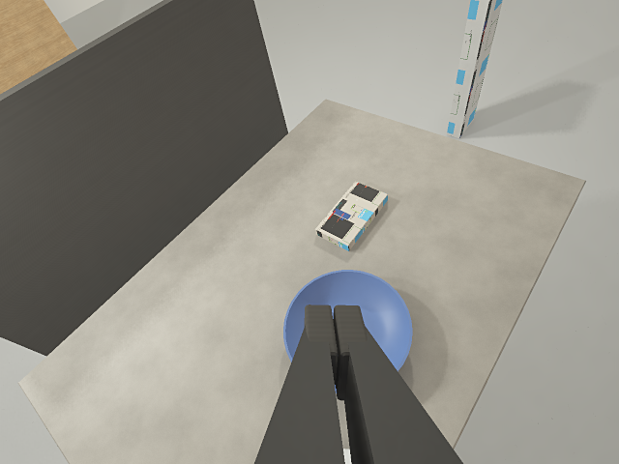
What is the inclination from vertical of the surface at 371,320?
89°
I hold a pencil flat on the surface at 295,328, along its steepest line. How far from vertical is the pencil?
46°
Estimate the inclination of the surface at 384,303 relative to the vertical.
51°
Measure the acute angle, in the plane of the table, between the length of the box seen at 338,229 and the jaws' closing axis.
53°
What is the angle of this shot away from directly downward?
37°
